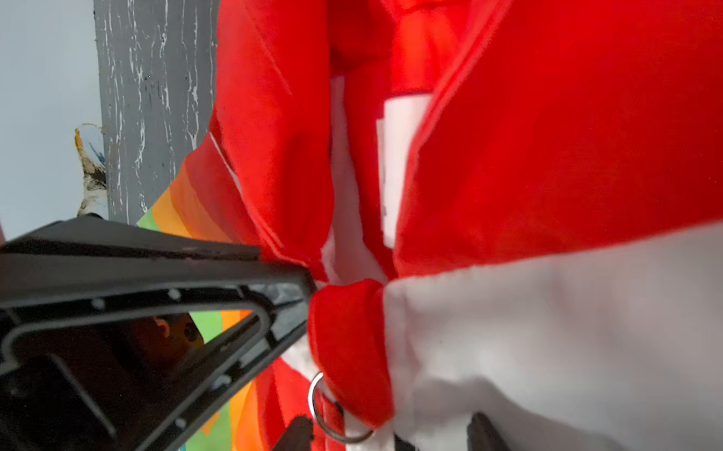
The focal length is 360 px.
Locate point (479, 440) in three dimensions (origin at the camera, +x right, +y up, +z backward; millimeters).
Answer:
(27, -46, -80)

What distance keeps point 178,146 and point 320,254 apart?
0.22 meters

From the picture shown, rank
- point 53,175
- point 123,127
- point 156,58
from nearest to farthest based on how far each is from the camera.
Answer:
1. point 156,58
2. point 123,127
3. point 53,175

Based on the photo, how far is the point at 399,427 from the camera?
0.09 meters

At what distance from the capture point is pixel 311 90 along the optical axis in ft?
0.34

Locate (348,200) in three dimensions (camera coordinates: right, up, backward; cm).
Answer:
(-0.4, 0.8, -12.0)

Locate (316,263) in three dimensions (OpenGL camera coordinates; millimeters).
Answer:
(-13, -11, -112)

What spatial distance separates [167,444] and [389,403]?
0.07 meters

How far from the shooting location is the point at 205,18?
0.736 feet

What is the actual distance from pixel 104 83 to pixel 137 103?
0.19 meters

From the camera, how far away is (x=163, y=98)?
305 millimetres

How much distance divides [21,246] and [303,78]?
0.304 feet

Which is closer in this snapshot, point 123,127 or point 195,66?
point 195,66

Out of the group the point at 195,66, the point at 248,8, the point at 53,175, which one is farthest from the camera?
the point at 53,175

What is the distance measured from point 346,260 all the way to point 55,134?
1.992ft

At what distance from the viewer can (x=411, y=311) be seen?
0.09 metres

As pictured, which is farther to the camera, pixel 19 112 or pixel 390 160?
pixel 19 112

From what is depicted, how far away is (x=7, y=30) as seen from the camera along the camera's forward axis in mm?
497

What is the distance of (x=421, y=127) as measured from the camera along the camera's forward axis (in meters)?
0.07

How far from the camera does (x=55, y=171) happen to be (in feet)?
1.80

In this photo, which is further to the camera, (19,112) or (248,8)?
(19,112)

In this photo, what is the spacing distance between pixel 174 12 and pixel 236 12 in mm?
210

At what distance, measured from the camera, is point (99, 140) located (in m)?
0.57
